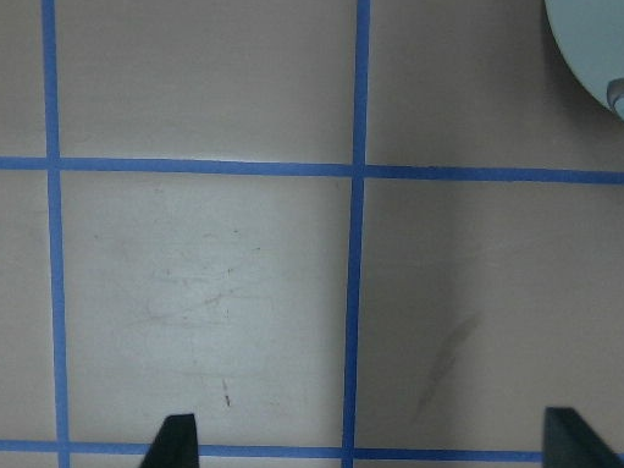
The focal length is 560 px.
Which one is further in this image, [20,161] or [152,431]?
[152,431]

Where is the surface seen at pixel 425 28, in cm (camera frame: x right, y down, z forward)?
(8.7, -15.7, 42.6)

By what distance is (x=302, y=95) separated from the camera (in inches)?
17.17

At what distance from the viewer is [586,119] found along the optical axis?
43.5 centimetres

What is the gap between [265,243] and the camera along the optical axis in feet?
1.495

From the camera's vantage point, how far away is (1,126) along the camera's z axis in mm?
443

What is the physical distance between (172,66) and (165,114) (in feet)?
0.121

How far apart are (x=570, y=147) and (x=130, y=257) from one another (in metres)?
0.362

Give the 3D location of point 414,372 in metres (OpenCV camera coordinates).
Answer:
(0.085, 0.115, 0.471)

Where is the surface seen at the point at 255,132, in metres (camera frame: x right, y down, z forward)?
(-0.044, -0.079, 0.441)

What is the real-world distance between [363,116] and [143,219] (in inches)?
7.58

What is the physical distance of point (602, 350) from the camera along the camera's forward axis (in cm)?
46.6

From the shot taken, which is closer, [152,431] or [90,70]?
[90,70]

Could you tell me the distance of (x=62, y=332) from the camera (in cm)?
47.0

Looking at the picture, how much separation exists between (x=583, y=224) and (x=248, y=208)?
0.269 meters

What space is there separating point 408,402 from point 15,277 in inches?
13.32

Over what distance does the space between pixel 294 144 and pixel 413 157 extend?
0.094 meters

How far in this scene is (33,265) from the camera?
1.514 feet

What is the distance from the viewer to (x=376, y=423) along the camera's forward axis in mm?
479

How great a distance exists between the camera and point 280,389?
1.560 feet
